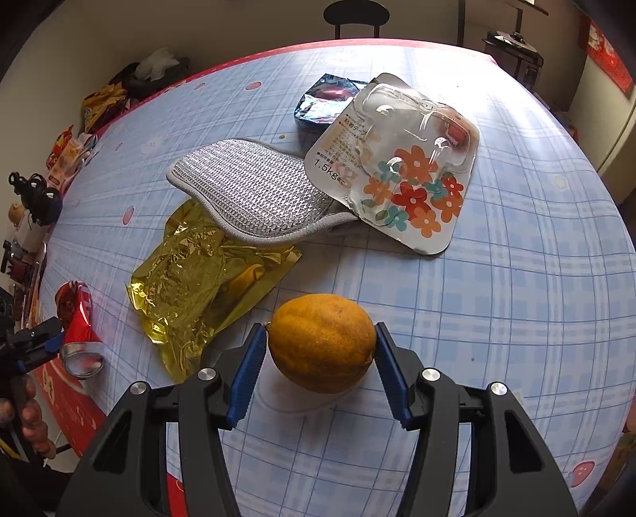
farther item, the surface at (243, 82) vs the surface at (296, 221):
the surface at (243, 82)
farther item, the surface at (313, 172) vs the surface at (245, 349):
the surface at (313, 172)
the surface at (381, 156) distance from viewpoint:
6.0 in
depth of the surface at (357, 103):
6.1 in
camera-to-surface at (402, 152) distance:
6.0 in
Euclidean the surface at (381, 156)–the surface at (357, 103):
2.0 in
